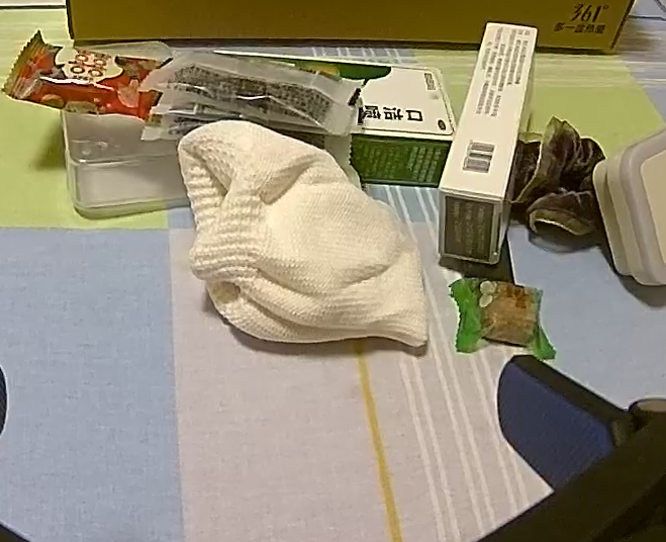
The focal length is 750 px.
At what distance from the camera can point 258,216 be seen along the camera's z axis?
0.263 m

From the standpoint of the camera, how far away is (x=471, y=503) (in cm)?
25.4

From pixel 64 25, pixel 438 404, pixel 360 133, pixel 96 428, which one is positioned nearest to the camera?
pixel 96 428

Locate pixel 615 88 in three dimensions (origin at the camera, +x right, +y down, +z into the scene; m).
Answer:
(0.175, -0.106, 0.430)

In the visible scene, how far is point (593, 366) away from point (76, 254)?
0.216 m

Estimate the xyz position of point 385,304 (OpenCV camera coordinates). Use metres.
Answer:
(0.019, 0.013, 0.278)

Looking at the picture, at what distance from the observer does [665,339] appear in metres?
0.313

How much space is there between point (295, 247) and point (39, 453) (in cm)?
11.4

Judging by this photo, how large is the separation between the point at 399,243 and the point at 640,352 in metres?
0.117

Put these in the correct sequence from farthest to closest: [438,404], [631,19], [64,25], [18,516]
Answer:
1. [631,19]
2. [64,25]
3. [438,404]
4. [18,516]

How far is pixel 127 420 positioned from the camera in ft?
0.828

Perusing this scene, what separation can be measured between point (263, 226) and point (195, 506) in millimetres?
99

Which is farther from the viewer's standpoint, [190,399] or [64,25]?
[64,25]

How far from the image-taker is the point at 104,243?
0.986ft

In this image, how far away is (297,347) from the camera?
283 mm

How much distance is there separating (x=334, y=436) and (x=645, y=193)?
0.164 meters

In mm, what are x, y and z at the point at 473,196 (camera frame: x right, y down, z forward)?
(54, -28, 284)

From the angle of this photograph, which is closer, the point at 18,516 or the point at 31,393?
the point at 18,516

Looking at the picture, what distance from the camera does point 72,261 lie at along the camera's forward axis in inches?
11.48

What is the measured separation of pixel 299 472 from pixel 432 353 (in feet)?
0.239

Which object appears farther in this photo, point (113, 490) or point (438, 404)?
point (438, 404)

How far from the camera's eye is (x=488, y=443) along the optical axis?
0.886 feet

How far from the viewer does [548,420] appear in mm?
118
